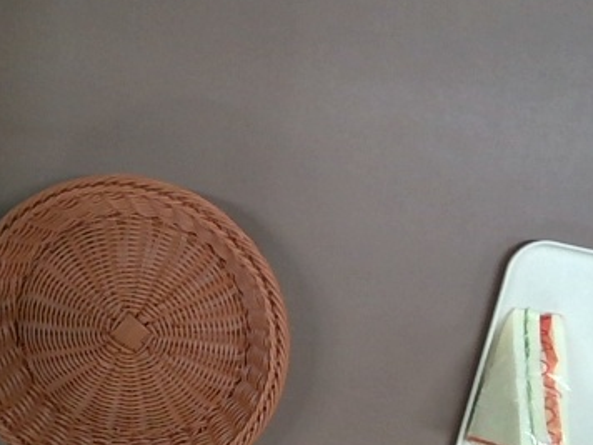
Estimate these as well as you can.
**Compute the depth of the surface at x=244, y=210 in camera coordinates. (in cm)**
Close to 60.1 cm.

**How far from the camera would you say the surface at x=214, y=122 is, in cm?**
I'd estimate 59.3 cm.

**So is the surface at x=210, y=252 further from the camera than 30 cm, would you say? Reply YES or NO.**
YES.

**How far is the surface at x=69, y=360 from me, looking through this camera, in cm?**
I'd say 59.9 cm.

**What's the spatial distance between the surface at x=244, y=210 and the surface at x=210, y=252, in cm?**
Somewhere around 5.0 cm.

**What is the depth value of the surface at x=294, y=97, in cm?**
59.2 cm or so.

